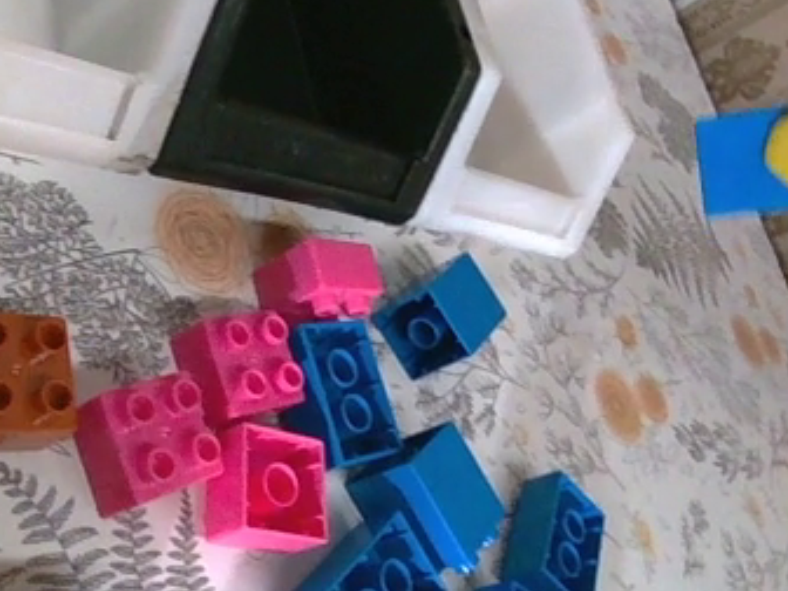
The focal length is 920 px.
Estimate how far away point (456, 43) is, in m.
0.34
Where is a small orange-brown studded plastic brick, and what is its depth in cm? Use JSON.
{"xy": [1, 392], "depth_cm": 22.3}
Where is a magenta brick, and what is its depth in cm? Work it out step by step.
Position in the image: (146, 444)
Opposite edges: (82, 462), (204, 421)
Apparent size = √((204 − 82)² + (462 − 421)²) = 129 px
Physical size ≈ 3.5 cm
Distance = focal length × physical size / apparent size = 920 × 3.5 / 129 = 25.0 cm
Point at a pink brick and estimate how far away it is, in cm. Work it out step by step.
Position in the image: (266, 498)
Opposite edges: (266, 428), (266, 549)
Apparent size = 549 − 428 = 121 px
Physical size ≈ 3.5 cm
Distance = focal length × physical size / apparent size = 920 × 3.5 / 121 = 26.6 cm
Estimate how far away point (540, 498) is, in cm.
36.5
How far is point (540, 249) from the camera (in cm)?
42.8
